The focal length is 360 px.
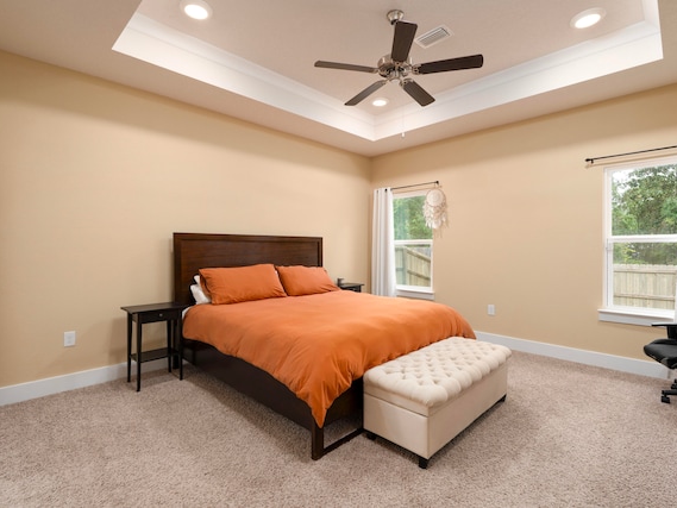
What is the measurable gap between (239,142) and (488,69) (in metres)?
2.76

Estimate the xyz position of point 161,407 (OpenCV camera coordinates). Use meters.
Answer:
(-1.32, 1.15, 2.67)

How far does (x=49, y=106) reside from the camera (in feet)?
9.48

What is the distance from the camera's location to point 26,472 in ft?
6.22

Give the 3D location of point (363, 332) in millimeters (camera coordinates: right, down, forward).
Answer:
(165, 516, 2333)

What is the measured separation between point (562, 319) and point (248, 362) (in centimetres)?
334

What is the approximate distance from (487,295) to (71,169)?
178 inches

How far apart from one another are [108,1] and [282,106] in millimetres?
1787

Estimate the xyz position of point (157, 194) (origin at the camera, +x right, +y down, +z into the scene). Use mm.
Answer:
(-1763, -580, 3479)

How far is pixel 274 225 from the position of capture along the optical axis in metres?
4.48

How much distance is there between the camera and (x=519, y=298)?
4.16m

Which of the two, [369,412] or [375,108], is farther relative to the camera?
[375,108]

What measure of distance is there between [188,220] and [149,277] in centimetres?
69

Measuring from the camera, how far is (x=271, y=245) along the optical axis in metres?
4.33

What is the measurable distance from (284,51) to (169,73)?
3.35 ft

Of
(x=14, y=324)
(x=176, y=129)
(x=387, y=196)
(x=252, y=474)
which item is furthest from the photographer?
(x=387, y=196)

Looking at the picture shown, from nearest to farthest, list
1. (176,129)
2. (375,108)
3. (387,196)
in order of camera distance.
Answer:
(176,129)
(375,108)
(387,196)

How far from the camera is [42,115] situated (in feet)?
9.39

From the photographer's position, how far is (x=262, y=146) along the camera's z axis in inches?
171

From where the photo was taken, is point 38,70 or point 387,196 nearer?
point 38,70

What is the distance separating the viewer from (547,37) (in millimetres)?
3002

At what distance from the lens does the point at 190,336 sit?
3.20 meters
